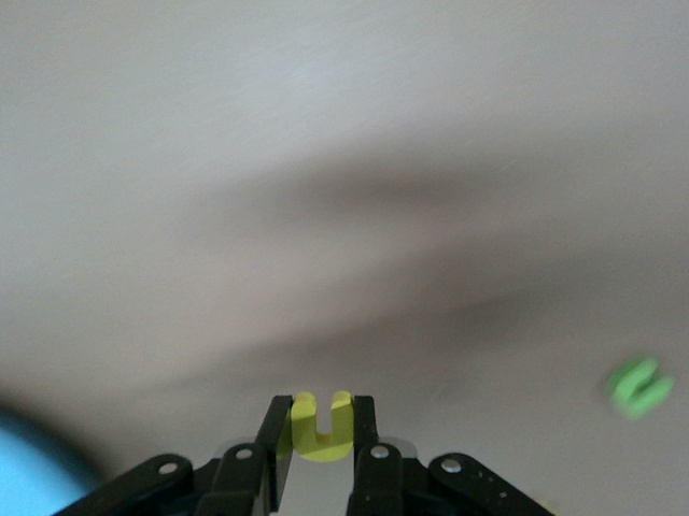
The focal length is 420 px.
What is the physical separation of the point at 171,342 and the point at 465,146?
17.3 cm

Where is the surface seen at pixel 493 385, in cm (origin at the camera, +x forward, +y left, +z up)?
(21.9, -7.7, -6.5)

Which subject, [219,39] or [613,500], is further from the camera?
[613,500]

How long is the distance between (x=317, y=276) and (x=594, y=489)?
204 millimetres

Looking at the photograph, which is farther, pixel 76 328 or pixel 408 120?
pixel 76 328

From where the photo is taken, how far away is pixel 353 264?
200 mm

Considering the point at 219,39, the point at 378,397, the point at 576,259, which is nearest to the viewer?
the point at 219,39

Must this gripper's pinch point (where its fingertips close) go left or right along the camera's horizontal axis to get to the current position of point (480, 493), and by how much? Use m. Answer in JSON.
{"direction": "right", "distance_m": 0.042}

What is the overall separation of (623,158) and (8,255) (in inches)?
11.51

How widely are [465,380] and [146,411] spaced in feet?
0.569

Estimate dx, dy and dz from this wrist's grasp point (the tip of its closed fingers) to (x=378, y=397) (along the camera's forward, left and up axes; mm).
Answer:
(58, -27, -10)

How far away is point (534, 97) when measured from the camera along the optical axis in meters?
0.176

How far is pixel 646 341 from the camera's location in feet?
0.688

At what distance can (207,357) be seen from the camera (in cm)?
21.7

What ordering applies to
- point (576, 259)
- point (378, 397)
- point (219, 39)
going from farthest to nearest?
point (378, 397)
point (576, 259)
point (219, 39)

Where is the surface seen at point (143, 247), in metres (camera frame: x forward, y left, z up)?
(0.199, 0.098, 0.007)

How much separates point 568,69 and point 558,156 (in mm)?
36

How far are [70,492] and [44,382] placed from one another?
0.059 m

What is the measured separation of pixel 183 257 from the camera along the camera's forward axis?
200 mm

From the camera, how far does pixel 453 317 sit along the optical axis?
0.681 feet

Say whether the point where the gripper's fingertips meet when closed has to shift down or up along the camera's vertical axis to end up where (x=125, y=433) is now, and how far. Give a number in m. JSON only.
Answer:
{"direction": "down", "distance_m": 0.034}

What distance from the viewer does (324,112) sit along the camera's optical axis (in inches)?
7.07

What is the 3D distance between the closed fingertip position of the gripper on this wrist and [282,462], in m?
0.028

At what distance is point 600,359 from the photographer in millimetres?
213

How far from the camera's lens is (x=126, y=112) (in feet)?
0.593

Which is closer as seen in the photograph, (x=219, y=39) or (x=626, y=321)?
(x=219, y=39)

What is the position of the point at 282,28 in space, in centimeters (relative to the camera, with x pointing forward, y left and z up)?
(17.0, 2.7, 9.6)
